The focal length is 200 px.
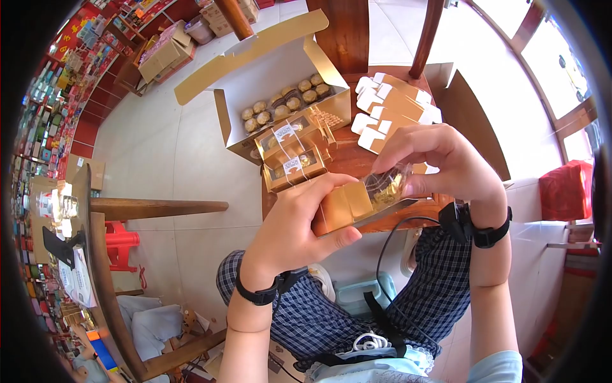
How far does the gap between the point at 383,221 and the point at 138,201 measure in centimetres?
68.8

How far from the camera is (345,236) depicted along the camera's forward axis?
0.549 ft

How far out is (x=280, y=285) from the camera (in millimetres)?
262

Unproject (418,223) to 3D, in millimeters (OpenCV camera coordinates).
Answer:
(228, 60, 357)

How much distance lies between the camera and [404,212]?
0.37m

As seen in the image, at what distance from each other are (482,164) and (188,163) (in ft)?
4.17

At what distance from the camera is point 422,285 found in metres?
0.33

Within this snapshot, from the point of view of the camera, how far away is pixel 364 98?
0.39 meters

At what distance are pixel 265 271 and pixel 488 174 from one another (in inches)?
9.52

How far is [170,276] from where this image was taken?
38.42 inches

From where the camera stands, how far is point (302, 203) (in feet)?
0.59

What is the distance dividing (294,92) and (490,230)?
45.3 cm

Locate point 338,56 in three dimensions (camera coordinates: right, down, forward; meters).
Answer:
(0.068, -0.310, 0.358)

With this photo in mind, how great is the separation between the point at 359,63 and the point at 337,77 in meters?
0.17

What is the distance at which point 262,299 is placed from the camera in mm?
221

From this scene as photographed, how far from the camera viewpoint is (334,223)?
0.624 feet

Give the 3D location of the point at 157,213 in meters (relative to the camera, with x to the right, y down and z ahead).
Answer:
(-0.529, 0.067, 0.534)
